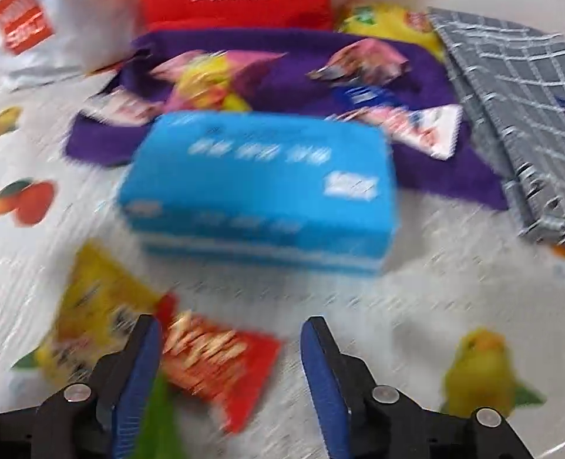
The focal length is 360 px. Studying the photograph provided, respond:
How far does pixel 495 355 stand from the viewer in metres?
0.188

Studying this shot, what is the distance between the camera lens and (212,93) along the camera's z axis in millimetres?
255

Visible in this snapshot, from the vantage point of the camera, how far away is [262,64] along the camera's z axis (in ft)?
0.887

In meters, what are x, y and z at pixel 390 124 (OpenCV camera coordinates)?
(0.082, -0.077, 0.255)

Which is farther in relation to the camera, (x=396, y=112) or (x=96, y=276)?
(x=396, y=112)

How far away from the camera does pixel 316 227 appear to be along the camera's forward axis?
183mm

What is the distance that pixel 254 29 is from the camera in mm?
376

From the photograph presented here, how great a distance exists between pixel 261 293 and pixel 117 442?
156mm

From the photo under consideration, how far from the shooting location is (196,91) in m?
0.260

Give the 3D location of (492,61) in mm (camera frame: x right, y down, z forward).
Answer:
(264, -200, 354)

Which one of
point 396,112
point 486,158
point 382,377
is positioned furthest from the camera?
point 486,158

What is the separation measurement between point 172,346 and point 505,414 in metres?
0.196

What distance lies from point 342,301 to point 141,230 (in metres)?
0.129

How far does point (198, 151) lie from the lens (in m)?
0.203

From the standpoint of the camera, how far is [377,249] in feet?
0.627

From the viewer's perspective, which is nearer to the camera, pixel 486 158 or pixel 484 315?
pixel 484 315

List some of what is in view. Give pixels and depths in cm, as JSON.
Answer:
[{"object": "red packet", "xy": [218, 361], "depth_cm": 16.8}]

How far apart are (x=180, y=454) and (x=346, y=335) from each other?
0.365 feet
